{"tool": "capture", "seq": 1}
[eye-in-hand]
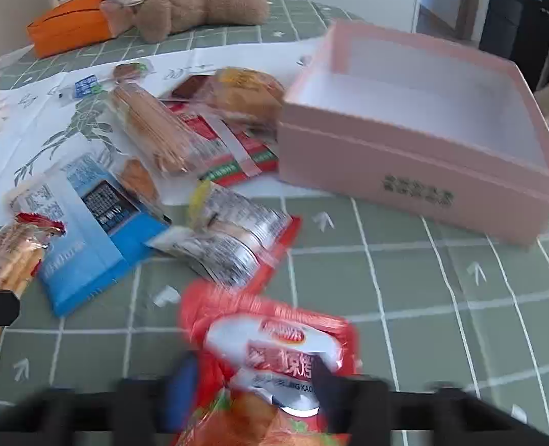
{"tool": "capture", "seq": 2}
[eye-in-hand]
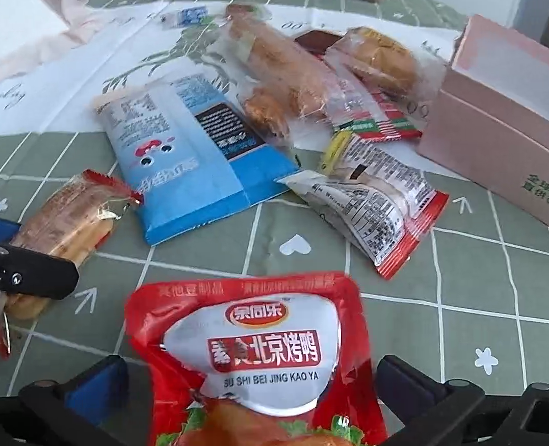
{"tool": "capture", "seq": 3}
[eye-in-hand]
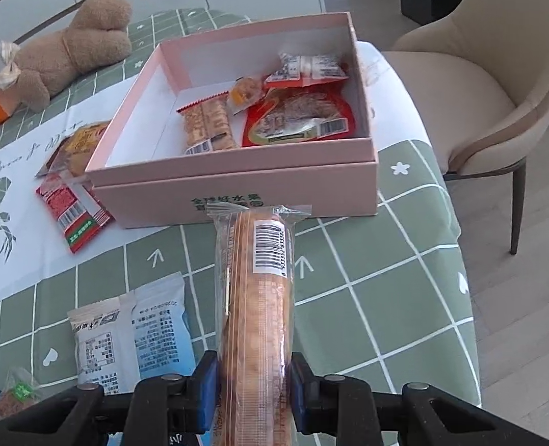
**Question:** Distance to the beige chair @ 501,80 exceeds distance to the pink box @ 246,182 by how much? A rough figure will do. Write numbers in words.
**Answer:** Fifty-seven centimetres.

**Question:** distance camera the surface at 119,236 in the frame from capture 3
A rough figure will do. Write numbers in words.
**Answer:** Twenty-nine centimetres.

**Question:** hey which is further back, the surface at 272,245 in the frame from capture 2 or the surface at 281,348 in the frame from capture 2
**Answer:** The surface at 272,245 in the frame from capture 2.

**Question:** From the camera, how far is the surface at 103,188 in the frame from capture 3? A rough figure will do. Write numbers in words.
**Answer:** Twenty-five centimetres.

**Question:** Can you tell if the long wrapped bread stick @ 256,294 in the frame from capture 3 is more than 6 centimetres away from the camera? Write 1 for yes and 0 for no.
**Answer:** 1

